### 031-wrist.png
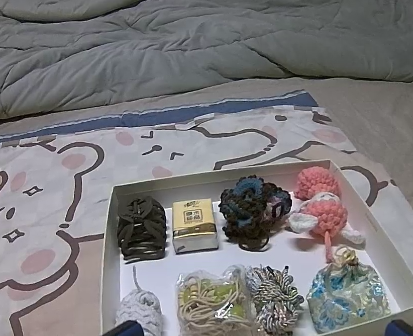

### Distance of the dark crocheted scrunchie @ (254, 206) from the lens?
The dark crocheted scrunchie @ (254, 206) sits about 44.8cm away.

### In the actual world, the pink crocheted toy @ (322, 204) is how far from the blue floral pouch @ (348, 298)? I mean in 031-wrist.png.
About 13.1cm apart.

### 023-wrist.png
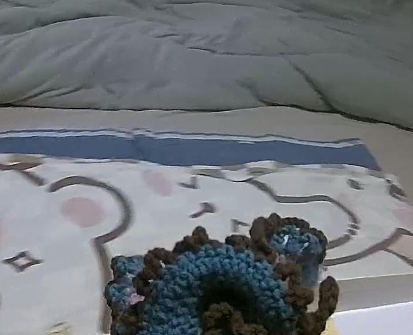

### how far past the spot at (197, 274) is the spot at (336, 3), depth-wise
The spot at (336, 3) sits 92.6cm further back.

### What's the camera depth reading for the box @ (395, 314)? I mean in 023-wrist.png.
Roughly 45.1cm from the viewpoint.

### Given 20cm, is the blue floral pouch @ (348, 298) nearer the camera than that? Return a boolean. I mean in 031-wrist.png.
false

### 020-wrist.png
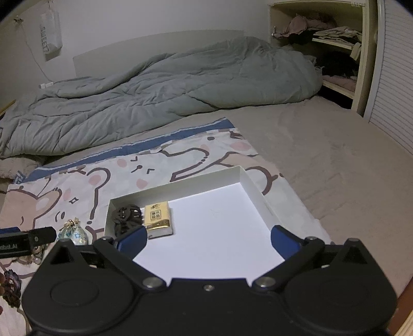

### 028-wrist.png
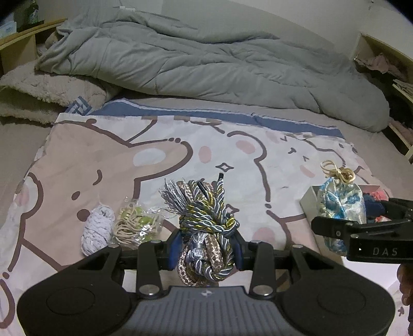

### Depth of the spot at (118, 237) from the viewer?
It's roughly 23.2cm from the lens.

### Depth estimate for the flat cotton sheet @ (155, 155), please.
38.4cm, roughly.

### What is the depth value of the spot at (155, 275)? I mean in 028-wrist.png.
7.1cm from the camera.

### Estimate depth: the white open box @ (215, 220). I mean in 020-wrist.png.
39.6cm or so.

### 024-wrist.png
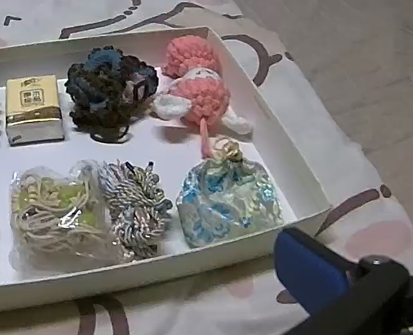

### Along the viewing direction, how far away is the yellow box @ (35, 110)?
Its depth is about 43.4cm.

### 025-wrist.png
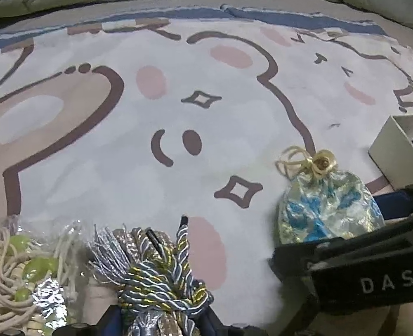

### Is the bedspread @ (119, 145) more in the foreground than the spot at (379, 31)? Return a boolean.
true

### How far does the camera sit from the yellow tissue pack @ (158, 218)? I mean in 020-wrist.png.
The camera is 37.4cm from the yellow tissue pack @ (158, 218).

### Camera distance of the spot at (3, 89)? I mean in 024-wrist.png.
It's 47.8cm away.

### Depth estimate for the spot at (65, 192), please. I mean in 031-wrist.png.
The depth is 57.6cm.

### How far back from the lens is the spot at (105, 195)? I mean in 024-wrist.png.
Approximately 37.0cm.

